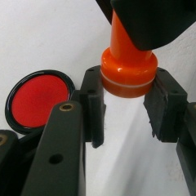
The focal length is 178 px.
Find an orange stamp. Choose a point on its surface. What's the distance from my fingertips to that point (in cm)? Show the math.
Where the fingertips would meet: at (120, 90), depth ≈ 10.8 cm
Orange stamp: at (127, 73), depth ≈ 8.3 cm
Ahead = object depth - fingertip depth = 8.3 - 10.8 = -2.5 cm
Right of the fingertips ≈ 0.2 cm
Down from the fingertips ≈ -0.7 cm
Distance = √(ahead² + right² + down²) = √((-2.5)² + 0.2² + (-0.7)²) = 2.6 cm
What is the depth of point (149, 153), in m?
0.144
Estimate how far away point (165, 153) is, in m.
0.142
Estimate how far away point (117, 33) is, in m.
0.074
